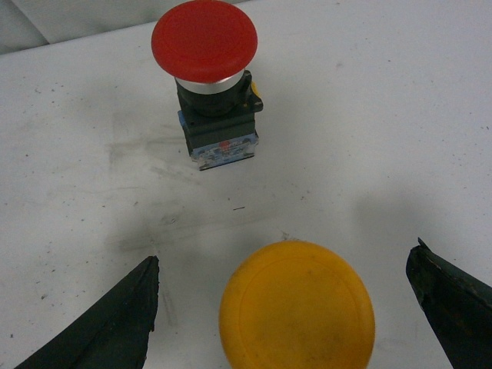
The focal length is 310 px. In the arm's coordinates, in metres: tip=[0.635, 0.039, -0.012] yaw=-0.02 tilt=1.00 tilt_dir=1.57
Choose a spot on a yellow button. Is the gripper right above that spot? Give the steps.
Yellow button: at (297, 304)
Where the gripper would land: (270, 256)
Error right in the image ≈ 0.005 m
Error up in the image ≈ -0.017 m
Image right, in the arm's axes = (cos(yaw), sin(yaw)) = (cos(-0.02), sin(-0.02)) = (1.000, -0.020)
Image up, in the arm's axes = (-sin(yaw), cos(yaw)) = (0.020, 1.000)
Move = error right * image right + error up * image up = 0.005 * (1.000, -0.020) + (-0.017) * (0.020, 1.000) = (0.005, -0.017) m
Target = tip + move = (0.635, 0.039) + (0.005, -0.017) = (0.640, 0.022) m
Distance to move = sqrt(0.005^2 + (-0.017)^2) = 0.018 m
Lined up (within 0.02 m)? 0.018 < 0.02, so yes
